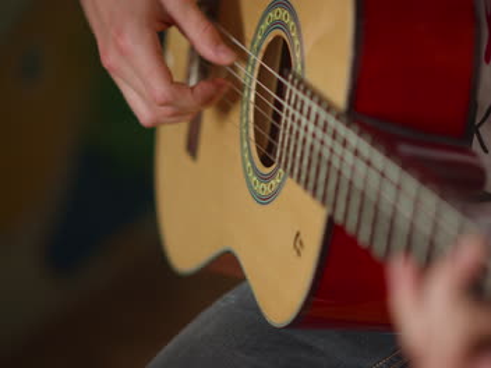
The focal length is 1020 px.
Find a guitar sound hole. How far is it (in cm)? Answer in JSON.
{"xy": [269, 99], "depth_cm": 65.2}
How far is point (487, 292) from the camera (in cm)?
45.0
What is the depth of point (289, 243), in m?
0.629
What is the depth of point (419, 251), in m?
0.487
